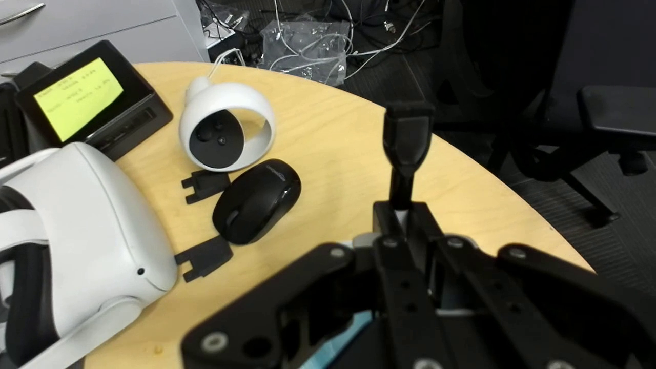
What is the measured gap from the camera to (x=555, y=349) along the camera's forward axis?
2.89 inches

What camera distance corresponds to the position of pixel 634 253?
103.5 centimetres

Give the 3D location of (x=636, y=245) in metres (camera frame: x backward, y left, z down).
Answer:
(-1.044, -0.847, 0.167)

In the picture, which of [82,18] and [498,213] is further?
[82,18]

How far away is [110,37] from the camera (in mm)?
992

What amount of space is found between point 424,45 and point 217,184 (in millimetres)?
1201

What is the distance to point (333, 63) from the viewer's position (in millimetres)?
1330

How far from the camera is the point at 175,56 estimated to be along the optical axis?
1118mm

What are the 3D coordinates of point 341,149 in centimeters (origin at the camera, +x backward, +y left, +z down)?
(-40.8, -1.2, -3.8)

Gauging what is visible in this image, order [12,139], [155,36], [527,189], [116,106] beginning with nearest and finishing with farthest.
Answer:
[116,106] < [12,139] < [155,36] < [527,189]

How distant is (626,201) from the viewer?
1097 millimetres

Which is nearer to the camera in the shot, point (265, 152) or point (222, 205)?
point (222, 205)

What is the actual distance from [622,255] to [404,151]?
1194 mm

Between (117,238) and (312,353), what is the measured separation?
233 mm

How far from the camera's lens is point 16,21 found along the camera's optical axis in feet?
2.869

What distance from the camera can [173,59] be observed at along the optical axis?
44.18 inches

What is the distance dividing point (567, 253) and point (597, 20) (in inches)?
12.34

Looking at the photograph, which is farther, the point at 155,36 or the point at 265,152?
the point at 155,36

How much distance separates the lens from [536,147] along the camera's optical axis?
2.652 ft

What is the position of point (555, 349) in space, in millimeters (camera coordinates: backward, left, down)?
(-73, -44, 32)

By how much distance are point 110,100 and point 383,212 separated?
1.147 feet

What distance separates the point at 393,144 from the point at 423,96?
122.8 centimetres

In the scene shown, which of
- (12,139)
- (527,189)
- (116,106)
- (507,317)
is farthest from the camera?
(527,189)
